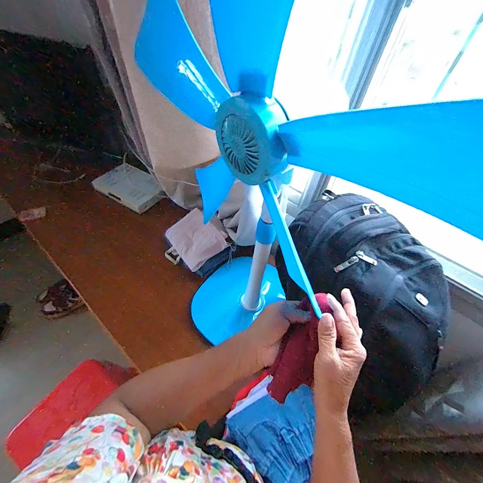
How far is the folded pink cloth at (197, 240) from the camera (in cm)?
81.0
